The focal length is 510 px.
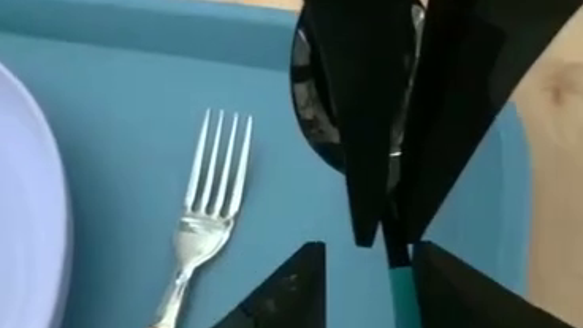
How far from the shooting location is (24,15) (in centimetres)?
26.9

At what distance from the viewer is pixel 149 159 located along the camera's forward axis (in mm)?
234

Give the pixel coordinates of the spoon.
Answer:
(401, 305)

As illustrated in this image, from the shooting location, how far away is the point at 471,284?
0.256ft

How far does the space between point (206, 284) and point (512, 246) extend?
0.118 m

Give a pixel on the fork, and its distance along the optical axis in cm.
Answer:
(195, 241), 21.2 cm

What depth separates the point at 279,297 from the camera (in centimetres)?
7.7

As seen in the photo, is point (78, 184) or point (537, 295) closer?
point (537, 295)

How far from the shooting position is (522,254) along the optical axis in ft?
0.572

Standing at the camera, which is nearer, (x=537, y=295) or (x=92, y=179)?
(x=537, y=295)

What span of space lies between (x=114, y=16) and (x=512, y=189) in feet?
0.648

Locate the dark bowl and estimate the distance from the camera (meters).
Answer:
[309,95], 0.114 meters

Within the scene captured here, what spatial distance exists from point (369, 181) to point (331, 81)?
25mm

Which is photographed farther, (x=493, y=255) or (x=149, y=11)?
(x=149, y=11)

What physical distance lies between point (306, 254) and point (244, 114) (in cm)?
15.0

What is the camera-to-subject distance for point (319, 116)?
0.376 feet

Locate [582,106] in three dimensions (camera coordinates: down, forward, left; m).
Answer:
(-0.026, 0.223, -0.131)

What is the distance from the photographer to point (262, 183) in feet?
0.731

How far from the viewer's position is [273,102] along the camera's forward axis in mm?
239

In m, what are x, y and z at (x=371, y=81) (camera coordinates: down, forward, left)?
(-0.015, 0.094, -0.015)
